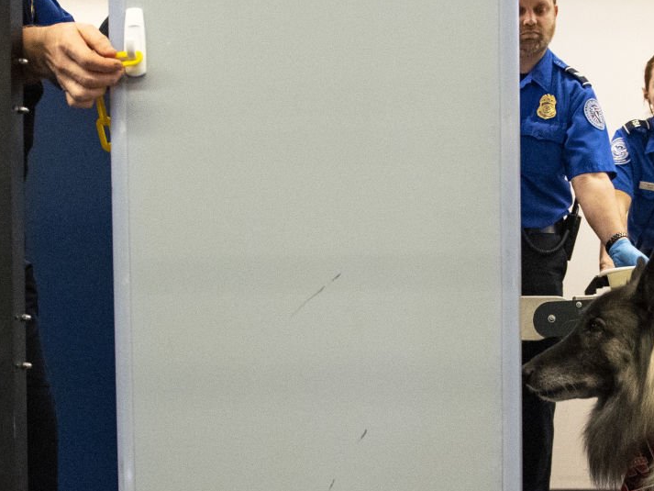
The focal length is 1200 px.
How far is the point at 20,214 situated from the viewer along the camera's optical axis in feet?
7.00

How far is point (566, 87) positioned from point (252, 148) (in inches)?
86.3

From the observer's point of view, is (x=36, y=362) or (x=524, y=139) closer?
(x=36, y=362)

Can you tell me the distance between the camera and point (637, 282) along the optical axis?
2.17 metres

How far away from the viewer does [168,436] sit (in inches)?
83.0

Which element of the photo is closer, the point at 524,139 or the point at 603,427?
the point at 603,427

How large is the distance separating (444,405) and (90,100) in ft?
2.63

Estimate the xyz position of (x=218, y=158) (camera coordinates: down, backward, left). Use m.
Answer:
(-0.15, -2.11, 0.18)

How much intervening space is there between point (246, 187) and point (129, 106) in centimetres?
25

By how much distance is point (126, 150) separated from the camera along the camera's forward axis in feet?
7.02

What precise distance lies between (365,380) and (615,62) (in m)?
3.93

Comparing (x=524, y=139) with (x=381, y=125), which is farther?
(x=524, y=139)

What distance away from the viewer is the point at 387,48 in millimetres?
2073

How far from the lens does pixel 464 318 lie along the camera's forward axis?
204 cm

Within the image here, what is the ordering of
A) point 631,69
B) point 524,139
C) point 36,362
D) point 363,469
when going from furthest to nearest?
point 631,69, point 524,139, point 36,362, point 363,469

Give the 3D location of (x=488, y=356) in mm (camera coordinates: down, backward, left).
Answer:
(190, -2037, -276)

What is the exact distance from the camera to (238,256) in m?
2.10

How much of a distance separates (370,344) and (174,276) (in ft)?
1.17

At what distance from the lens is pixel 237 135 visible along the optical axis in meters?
2.10

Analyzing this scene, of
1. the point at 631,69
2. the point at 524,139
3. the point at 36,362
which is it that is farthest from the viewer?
the point at 631,69

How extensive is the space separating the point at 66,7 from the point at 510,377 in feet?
15.4

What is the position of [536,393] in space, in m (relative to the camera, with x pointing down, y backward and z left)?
(0.28, -2.25, -0.40)

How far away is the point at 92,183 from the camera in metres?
3.35
